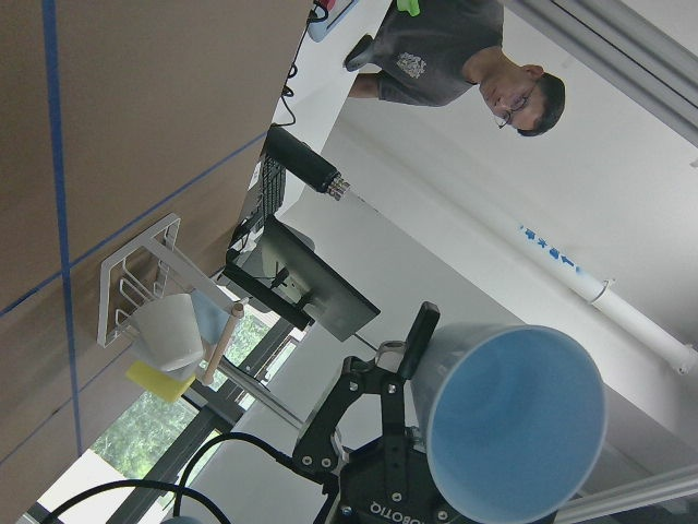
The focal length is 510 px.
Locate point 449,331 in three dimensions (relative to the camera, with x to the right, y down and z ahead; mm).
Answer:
(54, 36, 273)

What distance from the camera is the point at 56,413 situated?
84.8cm

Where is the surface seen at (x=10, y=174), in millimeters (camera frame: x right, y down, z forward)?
(-272, -73, 405)

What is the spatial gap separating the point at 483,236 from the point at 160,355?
224.6cm

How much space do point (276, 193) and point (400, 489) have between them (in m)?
1.27

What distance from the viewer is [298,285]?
1287mm

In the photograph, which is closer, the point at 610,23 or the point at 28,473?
the point at 610,23

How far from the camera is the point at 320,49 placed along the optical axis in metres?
1.10

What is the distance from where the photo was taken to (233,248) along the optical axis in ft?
5.01

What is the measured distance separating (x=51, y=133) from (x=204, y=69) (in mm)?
192

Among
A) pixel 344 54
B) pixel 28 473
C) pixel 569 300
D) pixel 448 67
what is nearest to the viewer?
pixel 28 473

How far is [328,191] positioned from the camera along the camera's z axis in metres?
1.16

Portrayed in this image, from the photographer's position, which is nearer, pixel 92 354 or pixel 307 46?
pixel 92 354

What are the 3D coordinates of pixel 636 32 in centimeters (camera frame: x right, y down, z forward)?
(28.5, -23.1, 50.1)

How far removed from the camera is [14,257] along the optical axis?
0.48 m

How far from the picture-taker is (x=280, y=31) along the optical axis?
0.65 m

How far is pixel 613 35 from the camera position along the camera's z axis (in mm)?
509

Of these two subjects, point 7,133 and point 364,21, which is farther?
point 364,21

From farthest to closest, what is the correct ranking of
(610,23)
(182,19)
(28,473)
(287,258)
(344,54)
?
(344,54) > (287,258) > (28,473) > (610,23) > (182,19)

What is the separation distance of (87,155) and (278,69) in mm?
332

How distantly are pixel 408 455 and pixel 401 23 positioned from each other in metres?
1.55

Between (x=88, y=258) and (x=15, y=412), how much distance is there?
28.5 centimetres

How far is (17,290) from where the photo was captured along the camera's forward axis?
52.1 cm
